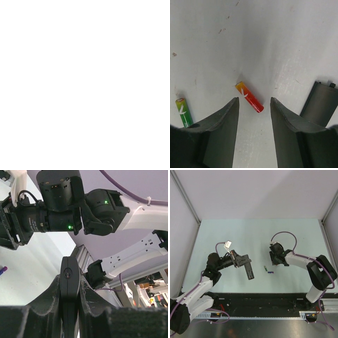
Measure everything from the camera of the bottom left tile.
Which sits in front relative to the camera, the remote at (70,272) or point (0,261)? the remote at (70,272)
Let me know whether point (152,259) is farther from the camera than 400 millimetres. yes
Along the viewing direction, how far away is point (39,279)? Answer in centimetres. 45.8 centimetres
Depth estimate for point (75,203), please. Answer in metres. 0.264 metres
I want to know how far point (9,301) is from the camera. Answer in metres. 0.338 metres
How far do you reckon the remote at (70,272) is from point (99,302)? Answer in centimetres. 3.3 centimetres
